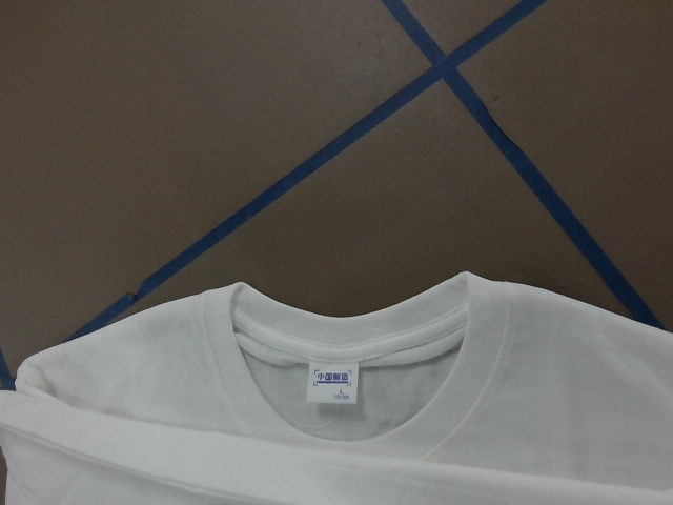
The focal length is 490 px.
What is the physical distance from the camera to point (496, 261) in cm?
28.4

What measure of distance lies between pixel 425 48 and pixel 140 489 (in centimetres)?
33.8

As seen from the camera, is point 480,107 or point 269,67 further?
point 269,67

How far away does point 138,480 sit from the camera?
12.18 inches

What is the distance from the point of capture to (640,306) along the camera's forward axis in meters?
0.259

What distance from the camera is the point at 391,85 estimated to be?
320mm

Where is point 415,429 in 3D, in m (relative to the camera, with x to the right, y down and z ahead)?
(0.045, 0.102, 0.277)

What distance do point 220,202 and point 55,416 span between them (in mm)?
185

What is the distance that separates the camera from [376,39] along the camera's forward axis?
329 mm

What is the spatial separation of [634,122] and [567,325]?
0.123 metres

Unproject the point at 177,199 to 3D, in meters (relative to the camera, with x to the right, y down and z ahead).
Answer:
(-0.116, -0.037, 0.352)

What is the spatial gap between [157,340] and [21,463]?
0.452 ft

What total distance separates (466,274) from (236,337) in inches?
5.89

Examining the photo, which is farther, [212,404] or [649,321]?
[212,404]

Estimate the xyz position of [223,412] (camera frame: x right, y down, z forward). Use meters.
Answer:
(-0.073, 0.103, 0.311)

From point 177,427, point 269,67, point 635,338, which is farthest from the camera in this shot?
point 269,67

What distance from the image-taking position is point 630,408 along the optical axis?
0.808 feet

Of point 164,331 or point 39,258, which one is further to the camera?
point 39,258

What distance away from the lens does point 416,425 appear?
27.7 cm

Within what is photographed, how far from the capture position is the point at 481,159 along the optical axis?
296 mm

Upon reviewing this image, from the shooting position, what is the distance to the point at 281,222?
32.7 cm

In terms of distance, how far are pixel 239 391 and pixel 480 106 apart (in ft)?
0.769

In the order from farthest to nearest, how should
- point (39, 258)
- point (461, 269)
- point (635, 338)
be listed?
point (39, 258) → point (461, 269) → point (635, 338)
